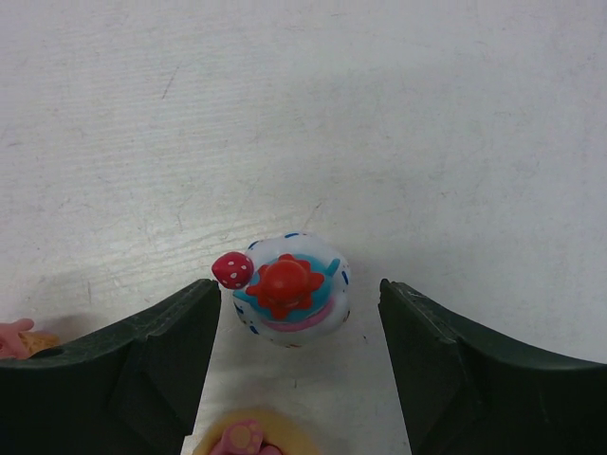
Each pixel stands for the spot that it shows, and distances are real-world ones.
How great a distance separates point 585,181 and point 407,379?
0.521 ft

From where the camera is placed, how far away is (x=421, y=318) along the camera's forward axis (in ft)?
0.327

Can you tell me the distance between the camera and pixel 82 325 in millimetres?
173

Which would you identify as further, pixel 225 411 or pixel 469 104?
pixel 469 104

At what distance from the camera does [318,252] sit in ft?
0.439

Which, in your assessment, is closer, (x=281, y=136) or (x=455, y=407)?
(x=455, y=407)

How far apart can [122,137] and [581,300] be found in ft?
0.804

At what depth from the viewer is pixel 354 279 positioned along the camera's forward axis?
0.182m

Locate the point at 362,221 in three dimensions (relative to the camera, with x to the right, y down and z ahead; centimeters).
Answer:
(3.0, -0.2, 18.6)

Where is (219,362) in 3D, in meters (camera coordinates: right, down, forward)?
(-0.038, 0.064, 0.174)

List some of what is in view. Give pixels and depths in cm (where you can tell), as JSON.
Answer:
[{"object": "pink paw", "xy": [248, 438], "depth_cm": 15.6}, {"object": "pink toy", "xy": [11, 336]}]

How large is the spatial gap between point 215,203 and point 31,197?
0.293 feet

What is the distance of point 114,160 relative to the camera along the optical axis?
0.604 ft

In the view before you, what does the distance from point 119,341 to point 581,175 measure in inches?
8.89

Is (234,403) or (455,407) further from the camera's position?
(234,403)

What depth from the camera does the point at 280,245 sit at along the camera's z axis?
133 millimetres

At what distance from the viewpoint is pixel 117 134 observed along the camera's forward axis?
7.32 inches

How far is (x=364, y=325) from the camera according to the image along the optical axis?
0.179 m
